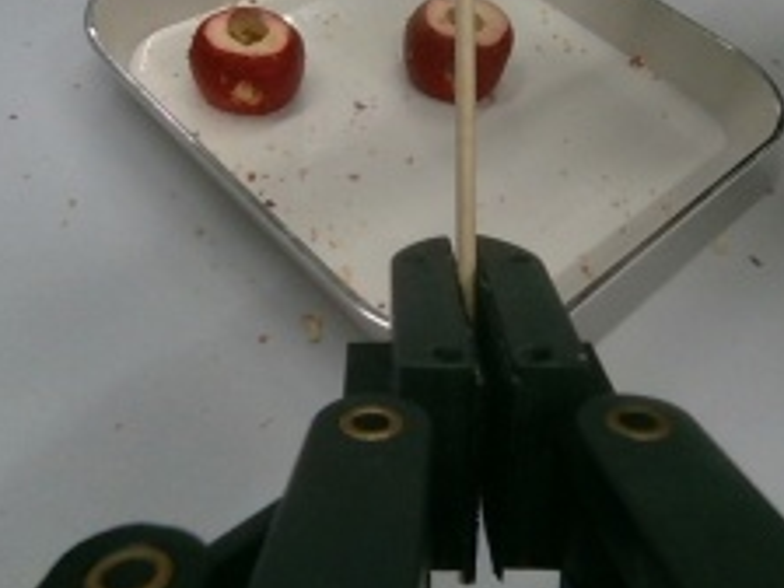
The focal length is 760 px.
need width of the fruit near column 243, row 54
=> 0.028 m
